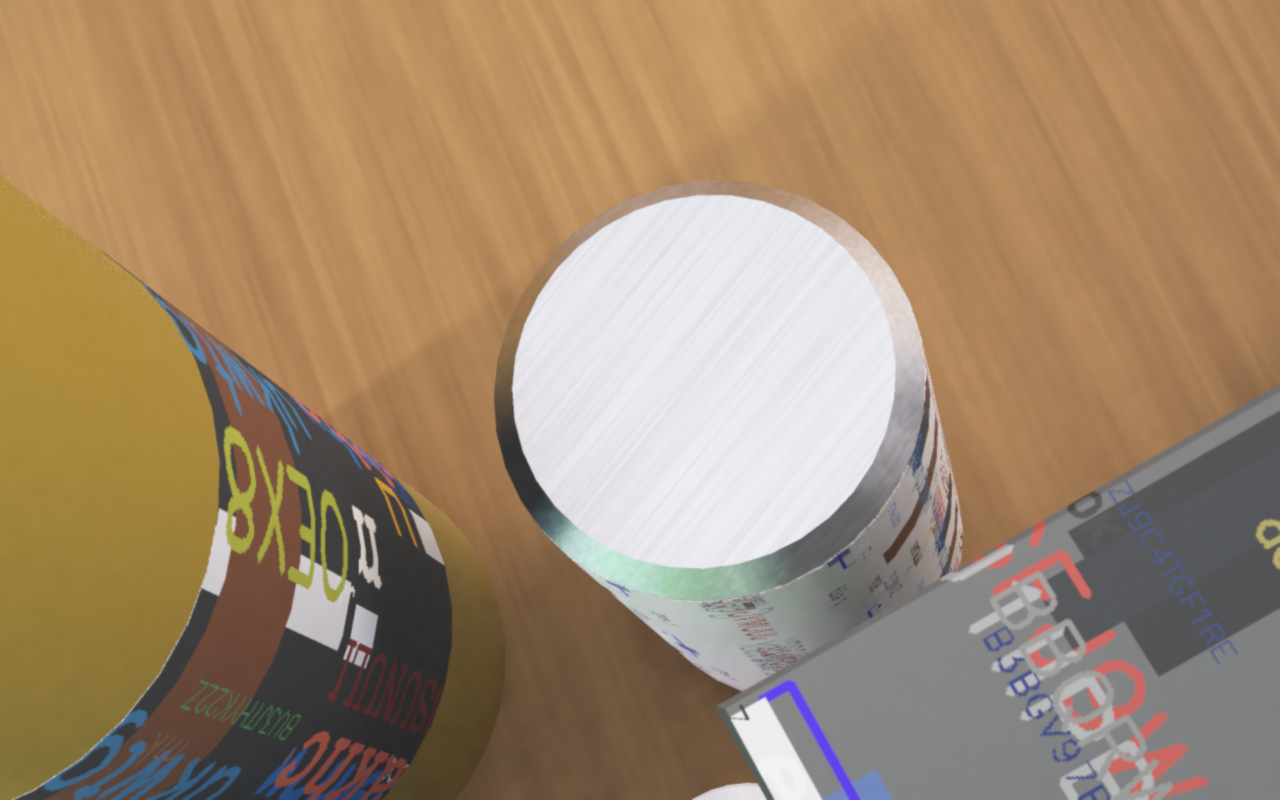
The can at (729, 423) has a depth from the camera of 313 millimetres.
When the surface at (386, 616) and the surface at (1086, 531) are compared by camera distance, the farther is the surface at (386, 616).
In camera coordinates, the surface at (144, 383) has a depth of 270 millimetres.
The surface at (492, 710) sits 429 millimetres from the camera.
